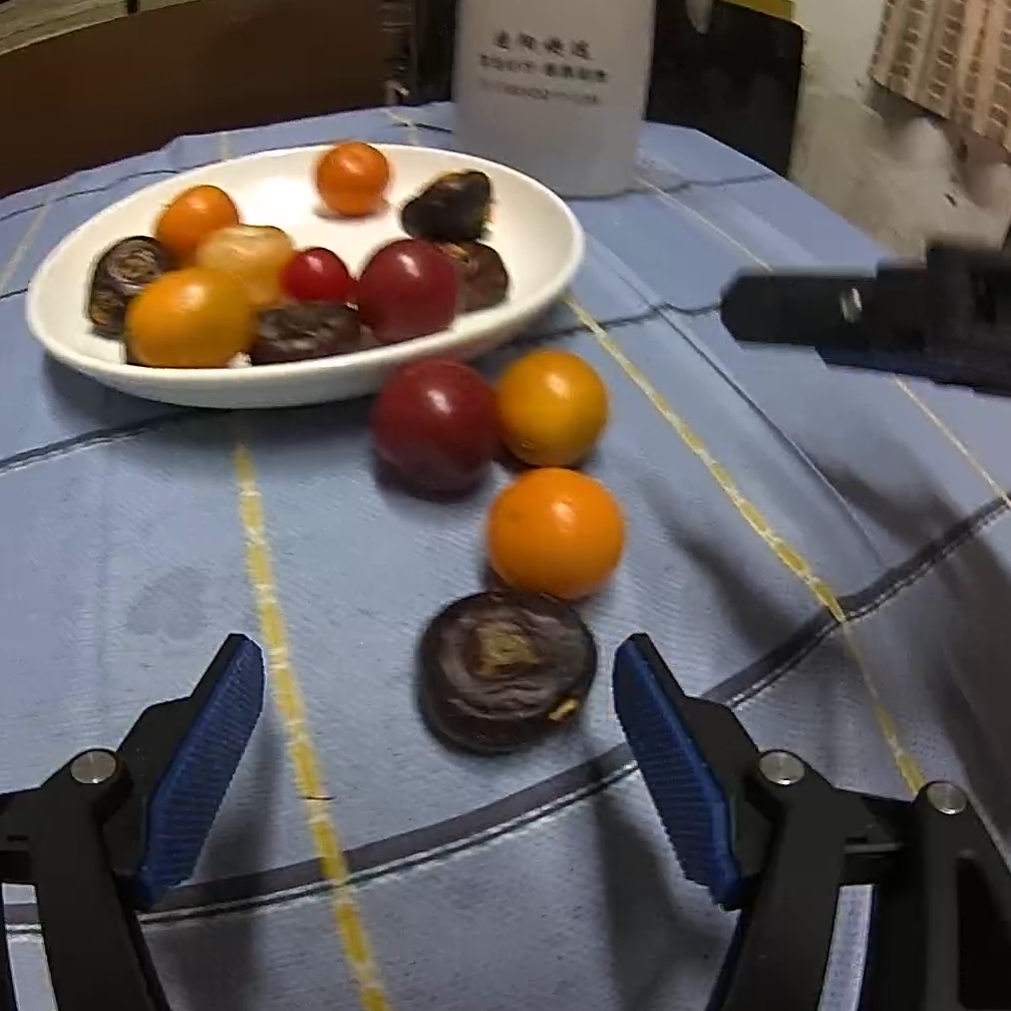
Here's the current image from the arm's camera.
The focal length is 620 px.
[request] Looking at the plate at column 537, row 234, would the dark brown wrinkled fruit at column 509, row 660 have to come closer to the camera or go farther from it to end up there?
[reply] Farther
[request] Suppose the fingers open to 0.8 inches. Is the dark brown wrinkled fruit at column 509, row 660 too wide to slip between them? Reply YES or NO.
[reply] YES
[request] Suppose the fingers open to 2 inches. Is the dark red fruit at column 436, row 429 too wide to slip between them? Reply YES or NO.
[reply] NO
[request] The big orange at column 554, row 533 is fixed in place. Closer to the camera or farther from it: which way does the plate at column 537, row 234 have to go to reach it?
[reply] Closer
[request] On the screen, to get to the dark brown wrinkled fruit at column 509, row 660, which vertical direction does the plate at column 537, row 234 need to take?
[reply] Down
